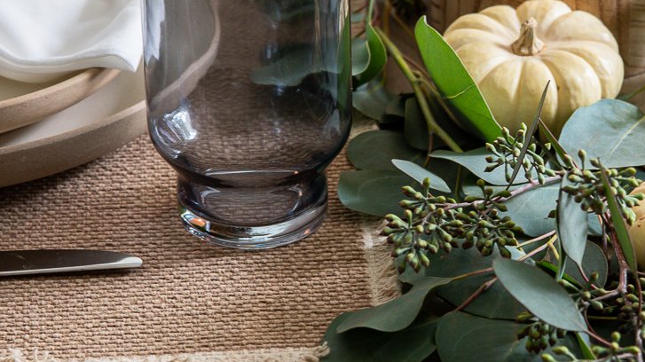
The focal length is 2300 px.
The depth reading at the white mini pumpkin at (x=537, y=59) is 0.883 m.
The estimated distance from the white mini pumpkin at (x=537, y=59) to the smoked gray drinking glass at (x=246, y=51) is 0.121 m.
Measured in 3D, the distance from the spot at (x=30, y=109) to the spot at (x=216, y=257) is 0.094 m.
